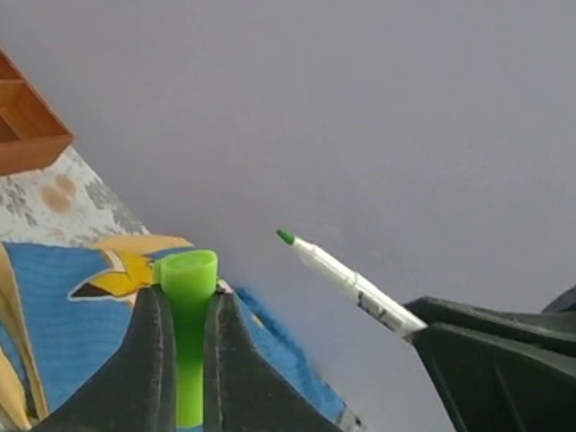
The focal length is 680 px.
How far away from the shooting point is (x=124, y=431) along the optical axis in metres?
0.073

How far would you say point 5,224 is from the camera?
628 mm

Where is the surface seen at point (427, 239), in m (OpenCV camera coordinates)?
(0.163, 0.028, 0.842)

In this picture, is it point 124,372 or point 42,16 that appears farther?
point 42,16

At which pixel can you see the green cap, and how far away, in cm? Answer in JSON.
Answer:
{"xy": [188, 281], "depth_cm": 13.4}

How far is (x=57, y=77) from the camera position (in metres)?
0.874

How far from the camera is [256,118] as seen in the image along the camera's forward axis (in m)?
0.843

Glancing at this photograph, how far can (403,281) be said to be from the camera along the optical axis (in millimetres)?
860

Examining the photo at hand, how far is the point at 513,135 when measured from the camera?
79.3 cm

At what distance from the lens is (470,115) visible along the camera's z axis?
2.615 feet

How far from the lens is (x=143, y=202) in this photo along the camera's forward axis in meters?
0.893

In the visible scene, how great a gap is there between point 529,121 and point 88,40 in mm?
540

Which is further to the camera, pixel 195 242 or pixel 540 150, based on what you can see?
pixel 195 242

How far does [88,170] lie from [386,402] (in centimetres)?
48.4

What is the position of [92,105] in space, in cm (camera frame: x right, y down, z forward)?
(-25.9, -14.5, 87.5)

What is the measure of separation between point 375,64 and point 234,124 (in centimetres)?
18.4

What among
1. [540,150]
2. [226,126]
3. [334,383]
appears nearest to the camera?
[540,150]

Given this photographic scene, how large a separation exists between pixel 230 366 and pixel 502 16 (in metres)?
0.744
